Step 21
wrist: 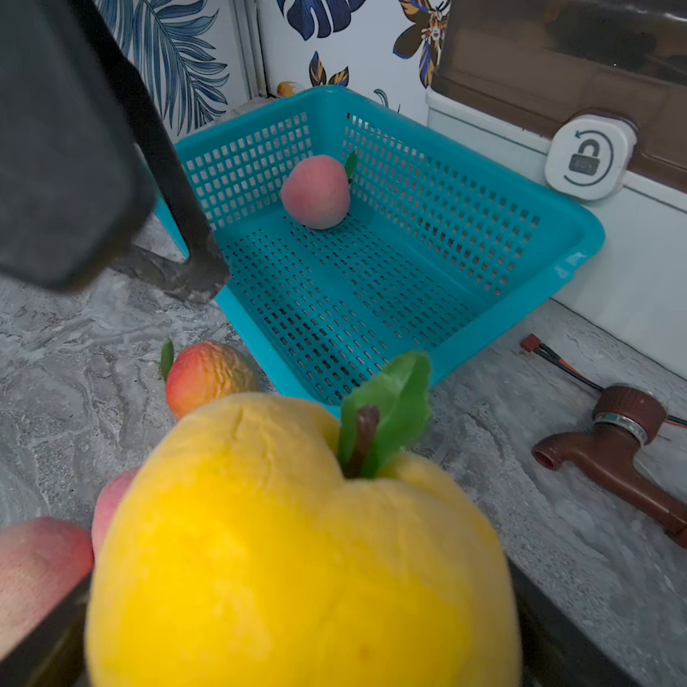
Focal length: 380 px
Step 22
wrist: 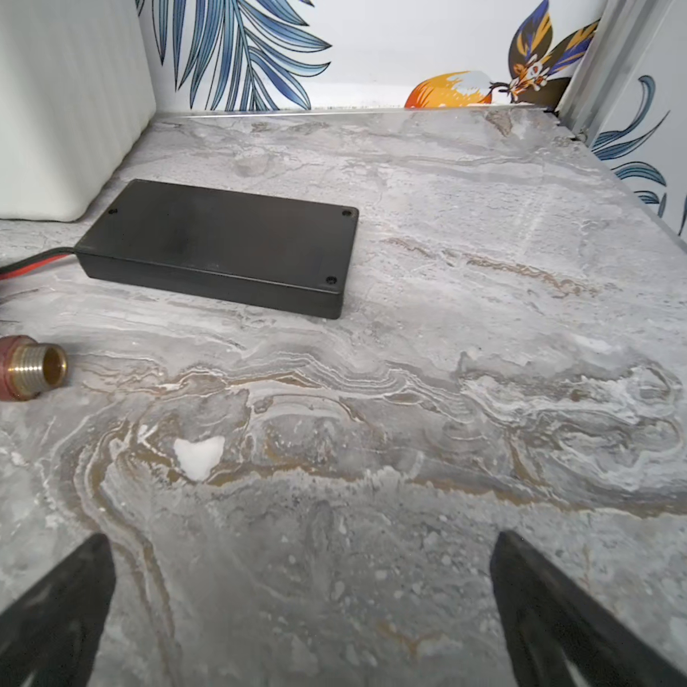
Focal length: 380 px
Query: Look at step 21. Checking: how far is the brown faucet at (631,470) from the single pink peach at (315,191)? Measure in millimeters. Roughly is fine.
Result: Going straight from the brown faucet at (631,470) to the single pink peach at (315,191) covers 350 millimetres.
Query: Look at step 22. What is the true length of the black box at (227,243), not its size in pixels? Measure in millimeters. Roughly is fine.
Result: Physically, the black box at (227,243) is about 142 millimetres in length.
